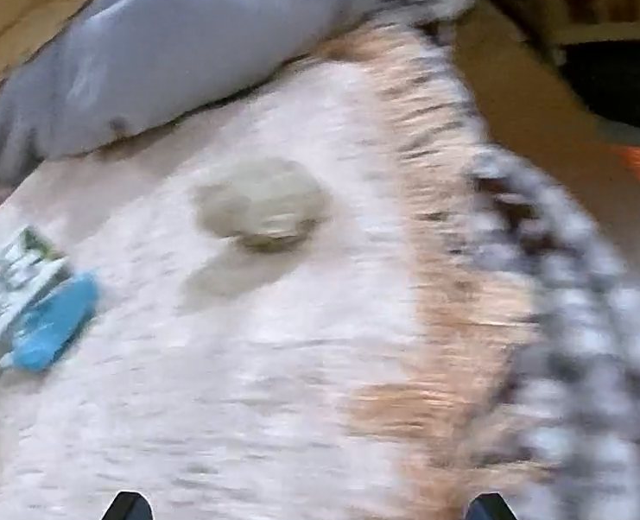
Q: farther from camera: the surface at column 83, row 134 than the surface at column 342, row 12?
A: Yes.
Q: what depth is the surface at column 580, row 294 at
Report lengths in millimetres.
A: The surface at column 580, row 294 sits about 173mm away.
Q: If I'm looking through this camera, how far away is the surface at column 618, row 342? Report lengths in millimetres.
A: Close to 158mm.
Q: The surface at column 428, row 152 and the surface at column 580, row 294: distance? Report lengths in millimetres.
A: Around 121mm, point to point.
